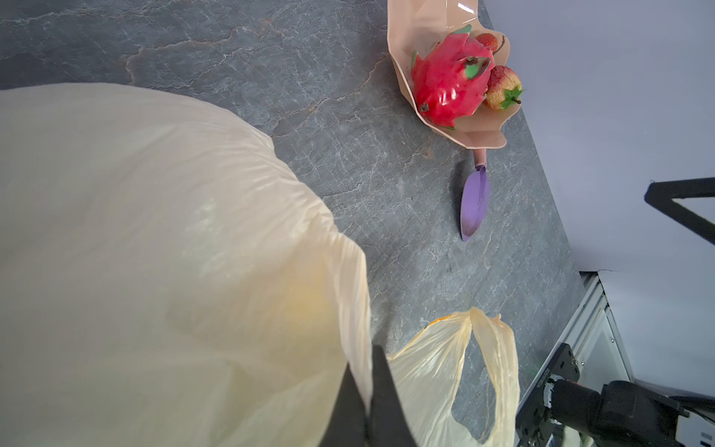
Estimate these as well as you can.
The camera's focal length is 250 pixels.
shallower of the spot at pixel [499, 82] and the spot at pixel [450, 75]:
the spot at pixel [450, 75]
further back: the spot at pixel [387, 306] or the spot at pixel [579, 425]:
the spot at pixel [579, 425]
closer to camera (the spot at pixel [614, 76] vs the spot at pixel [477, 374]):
the spot at pixel [477, 374]
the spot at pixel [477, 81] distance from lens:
30 centimeters
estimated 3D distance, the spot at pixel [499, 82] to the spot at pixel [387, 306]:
34 centimeters
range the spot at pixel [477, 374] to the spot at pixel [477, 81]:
37 centimeters
